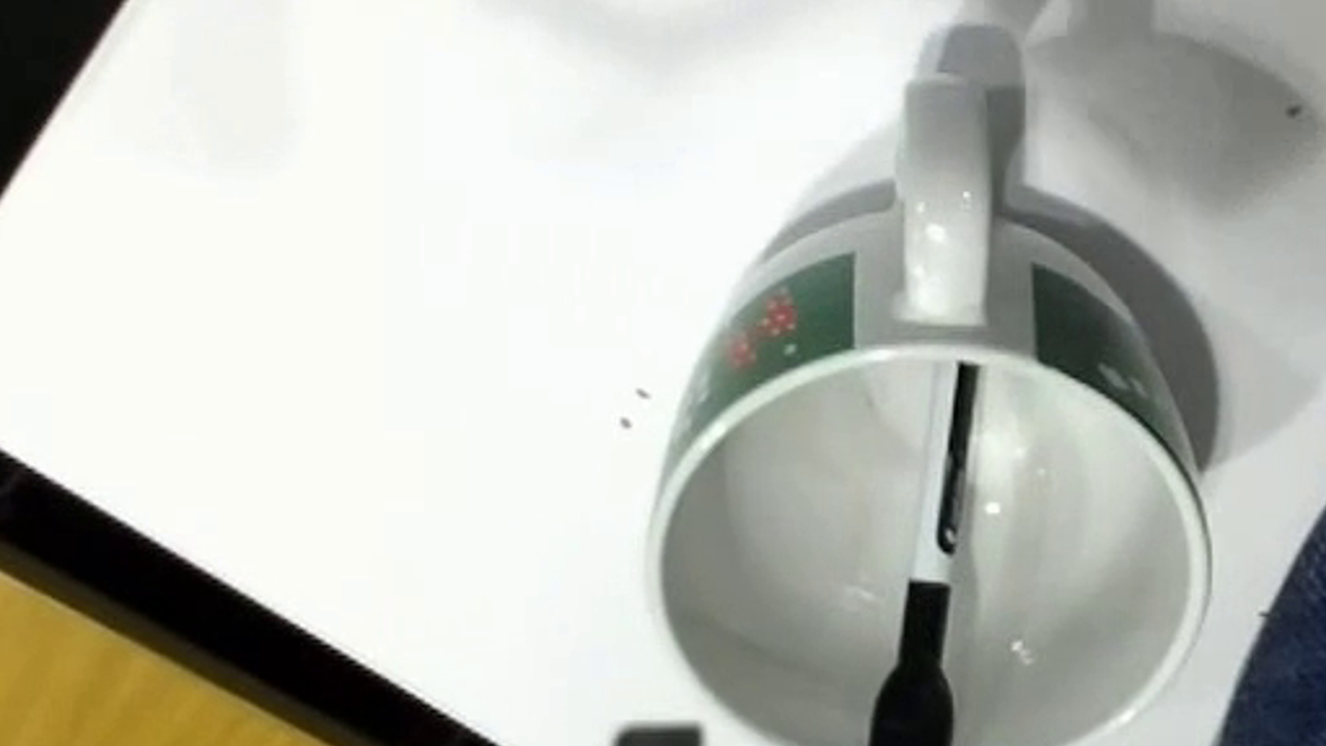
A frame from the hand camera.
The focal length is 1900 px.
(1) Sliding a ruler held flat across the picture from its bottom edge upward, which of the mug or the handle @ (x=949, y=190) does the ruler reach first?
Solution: The mug.
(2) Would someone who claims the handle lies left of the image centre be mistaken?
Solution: Yes.
